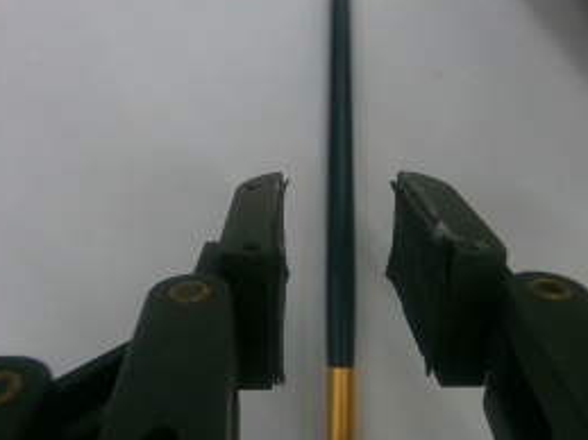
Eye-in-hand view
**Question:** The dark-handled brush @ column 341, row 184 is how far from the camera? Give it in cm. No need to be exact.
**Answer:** That's 13 centimetres.

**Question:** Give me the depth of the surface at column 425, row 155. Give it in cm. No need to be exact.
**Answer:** Looks like 14 centimetres.

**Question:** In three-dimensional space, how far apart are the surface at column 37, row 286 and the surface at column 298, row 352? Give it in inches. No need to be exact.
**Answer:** About 3 inches.

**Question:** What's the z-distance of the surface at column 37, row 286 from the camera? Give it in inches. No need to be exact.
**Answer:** Roughly 5 inches from the viewpoint.

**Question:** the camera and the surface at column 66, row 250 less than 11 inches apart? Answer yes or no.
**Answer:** yes

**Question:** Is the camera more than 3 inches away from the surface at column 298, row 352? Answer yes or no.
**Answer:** yes

